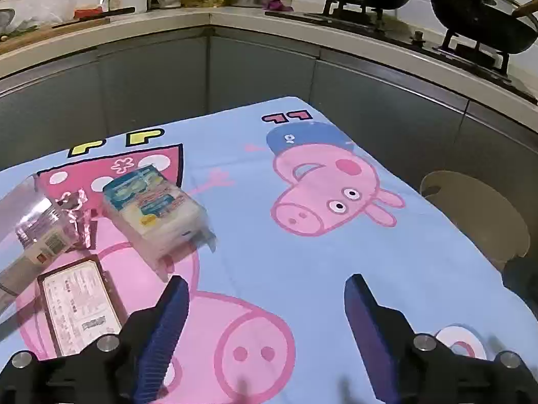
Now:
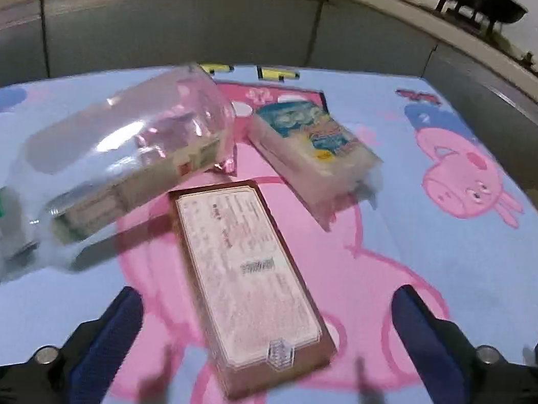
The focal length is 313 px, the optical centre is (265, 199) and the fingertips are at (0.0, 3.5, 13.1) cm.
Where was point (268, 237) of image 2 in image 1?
[102, 299]
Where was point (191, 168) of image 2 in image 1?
[47, 256]
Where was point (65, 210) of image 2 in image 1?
out of view
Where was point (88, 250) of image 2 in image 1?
[1, 326]
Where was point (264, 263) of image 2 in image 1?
[98, 320]
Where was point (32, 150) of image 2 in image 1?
out of view
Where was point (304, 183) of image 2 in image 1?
[140, 245]
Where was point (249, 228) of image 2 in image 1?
[89, 295]
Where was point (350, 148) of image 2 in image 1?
[174, 205]
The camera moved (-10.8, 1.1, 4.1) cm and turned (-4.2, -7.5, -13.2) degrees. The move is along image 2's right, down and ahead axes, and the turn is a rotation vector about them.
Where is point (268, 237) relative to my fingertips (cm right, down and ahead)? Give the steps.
In image 1: (102, 299)
Lens distortion: too large to triangulate
Depth by eye ≈ 18.0 cm
Right of the camera = (x - centre x) * depth / focal length = (268 - 265) * 18.0 / 313 = 0.2 cm
Down from the camera = (y - centre y) * depth / focal length = (237 - 199) * 18.0 / 313 = 2.2 cm
From the fingertips = (right, down, depth) - fingertips = (0.2, 2.2, 18.0) - (0.0, 3.5, 13.1) = (0.2, -1.3, 4.9) cm
Between the fingers? no
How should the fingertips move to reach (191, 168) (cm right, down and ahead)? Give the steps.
In image 1: (47, 256)
Lens distortion: too large to triangulate
Depth by eye ≈ 18.9 cm
Right of the camera = (x - centre x) * depth / focal length = (191 - 265) * 18.9 / 313 = -4.5 cm
Down from the camera = (y - centre y) * depth / focal length = (168 - 199) * 18.9 / 313 = -1.9 cm
From the fingertips = (right, down, depth) - fingertips = (-4.5, -1.9, 18.9) - (0.0, 3.5, 13.1) = (-4.5, -5.4, 5.8) cm
Between the fingers? no
